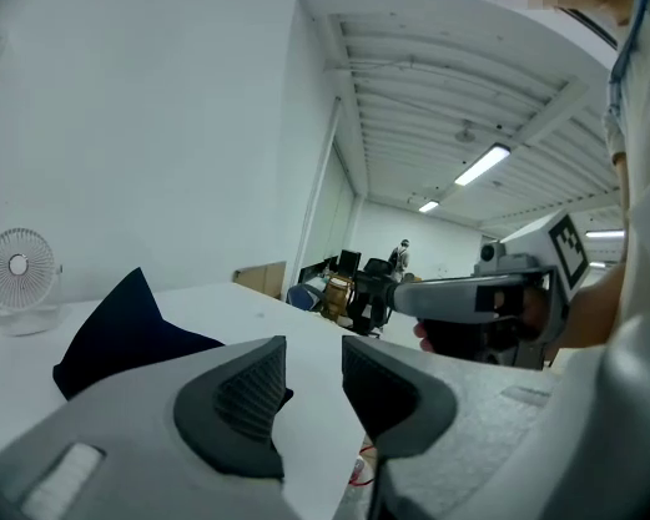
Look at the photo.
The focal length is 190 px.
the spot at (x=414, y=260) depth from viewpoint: 4922 mm
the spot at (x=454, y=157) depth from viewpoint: 2341 mm
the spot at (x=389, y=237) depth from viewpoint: 5009 mm
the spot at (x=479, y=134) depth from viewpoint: 1620 mm
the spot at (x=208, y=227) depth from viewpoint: 718 mm
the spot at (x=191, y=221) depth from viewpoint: 622 mm
